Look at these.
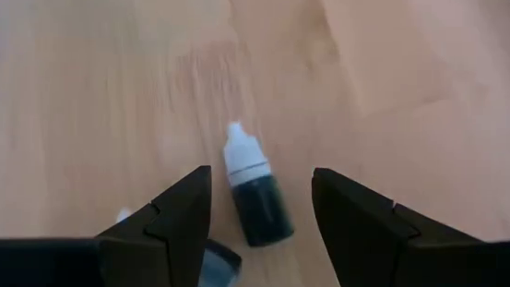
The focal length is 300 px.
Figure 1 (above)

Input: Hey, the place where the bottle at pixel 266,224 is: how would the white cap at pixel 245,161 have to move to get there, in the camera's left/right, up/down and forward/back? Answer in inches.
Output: right 0.3 inches, then down 0.9 inches, then back 0.2 inches
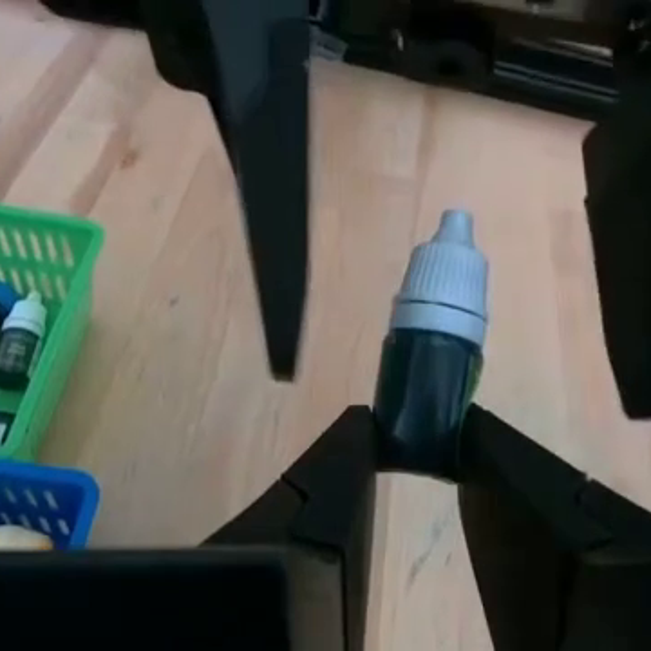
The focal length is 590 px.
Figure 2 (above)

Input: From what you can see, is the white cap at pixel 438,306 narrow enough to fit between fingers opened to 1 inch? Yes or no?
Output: yes
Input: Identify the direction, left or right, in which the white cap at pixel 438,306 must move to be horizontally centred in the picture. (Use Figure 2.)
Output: left
